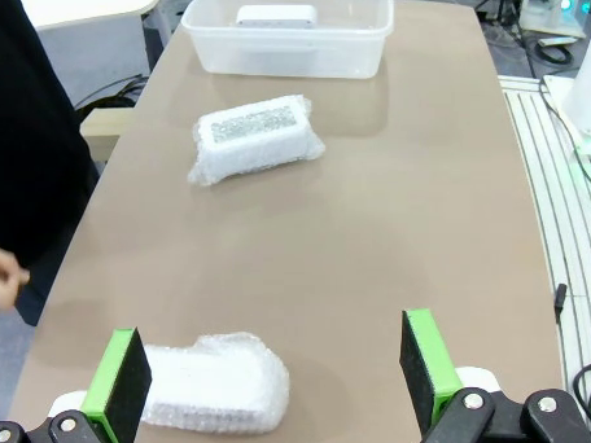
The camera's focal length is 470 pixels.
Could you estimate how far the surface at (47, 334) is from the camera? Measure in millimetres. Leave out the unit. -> 486
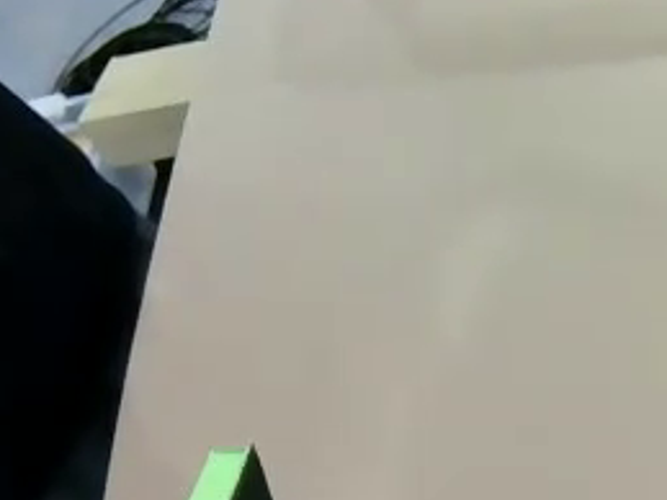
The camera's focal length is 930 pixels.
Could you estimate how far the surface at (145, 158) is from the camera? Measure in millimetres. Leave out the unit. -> 1832
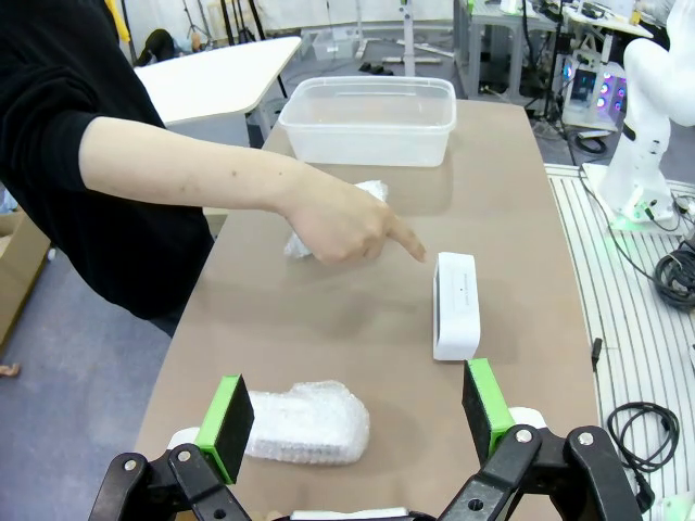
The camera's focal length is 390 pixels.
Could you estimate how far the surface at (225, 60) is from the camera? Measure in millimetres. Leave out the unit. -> 1250
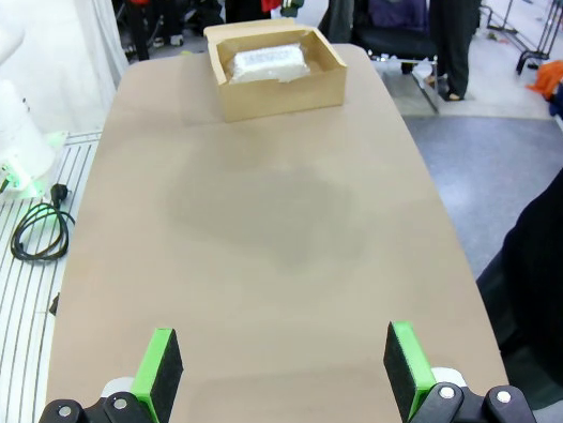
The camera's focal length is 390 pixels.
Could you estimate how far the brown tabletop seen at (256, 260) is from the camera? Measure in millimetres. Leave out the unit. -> 533
